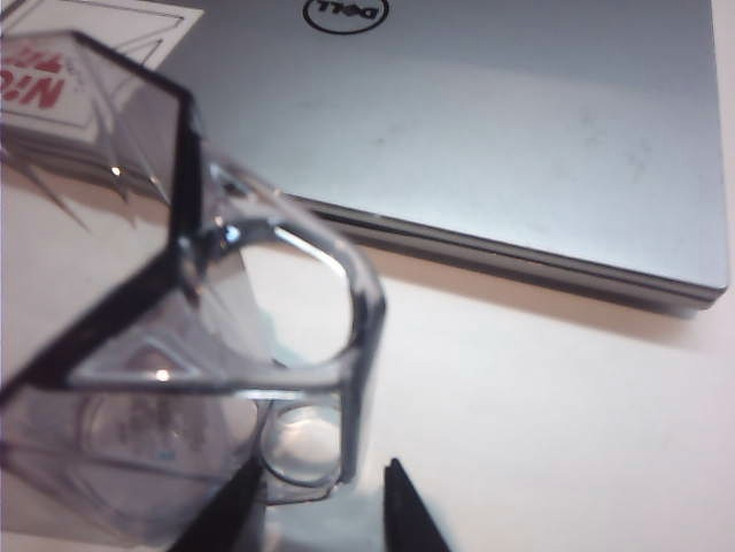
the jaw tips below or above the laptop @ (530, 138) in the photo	below
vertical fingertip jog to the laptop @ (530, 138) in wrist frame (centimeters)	up by 2.3
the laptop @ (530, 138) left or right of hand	right
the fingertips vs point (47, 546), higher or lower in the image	higher
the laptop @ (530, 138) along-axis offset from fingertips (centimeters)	13.2
